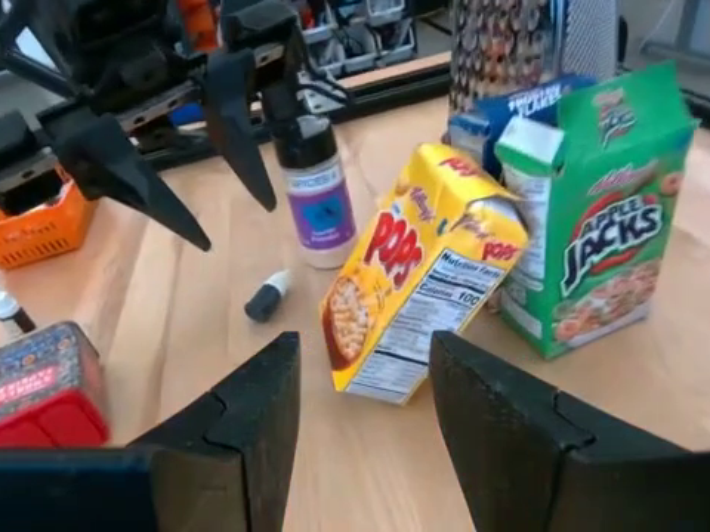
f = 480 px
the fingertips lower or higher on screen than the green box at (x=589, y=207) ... lower
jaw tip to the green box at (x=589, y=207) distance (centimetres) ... 16
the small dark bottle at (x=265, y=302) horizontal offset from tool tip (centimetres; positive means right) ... -5
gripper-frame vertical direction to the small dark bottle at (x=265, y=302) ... down
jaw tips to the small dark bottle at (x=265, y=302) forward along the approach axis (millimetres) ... 220
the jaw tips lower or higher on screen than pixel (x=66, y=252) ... lower
